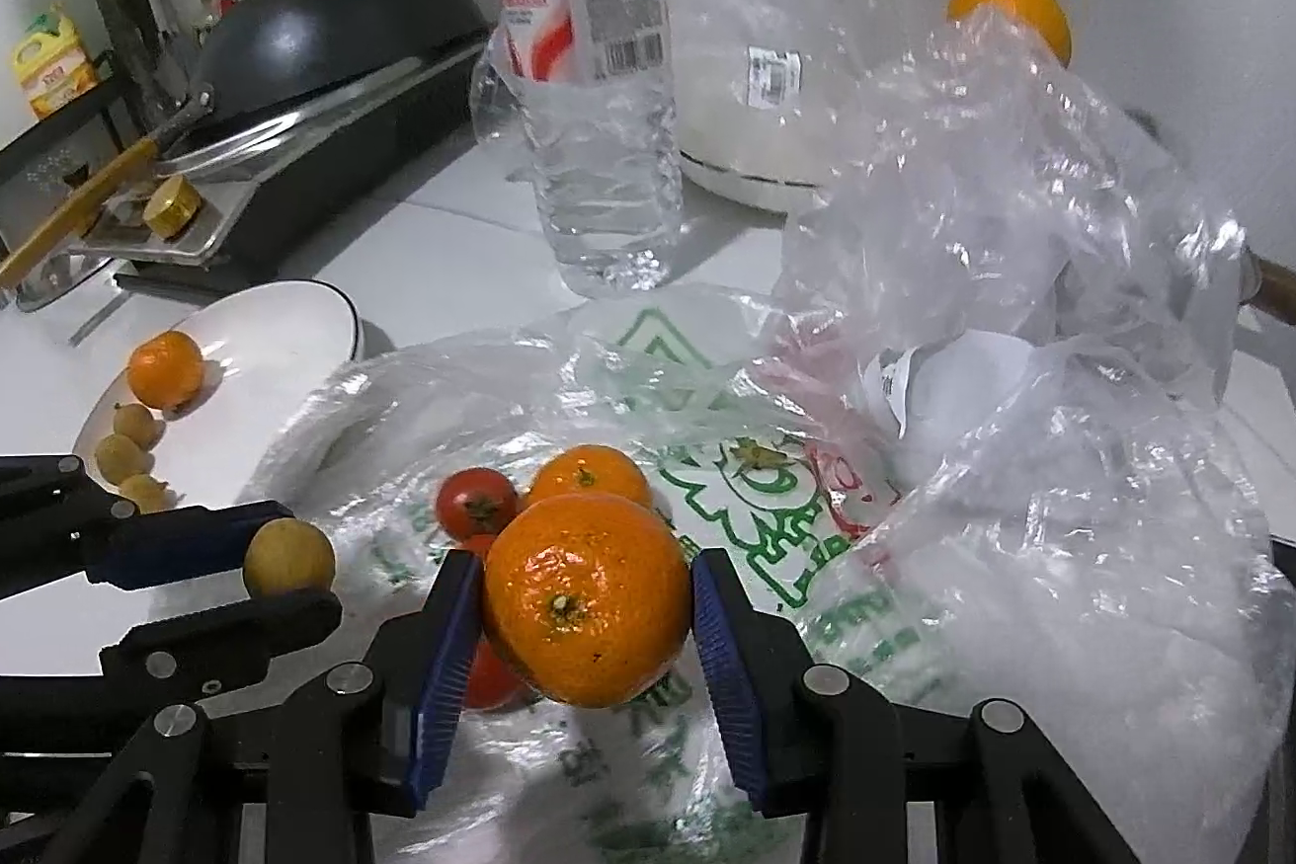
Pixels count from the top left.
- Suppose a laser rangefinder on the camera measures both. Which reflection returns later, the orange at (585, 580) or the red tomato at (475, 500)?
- the red tomato
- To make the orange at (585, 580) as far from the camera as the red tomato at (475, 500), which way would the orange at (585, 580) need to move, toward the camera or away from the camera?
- away from the camera
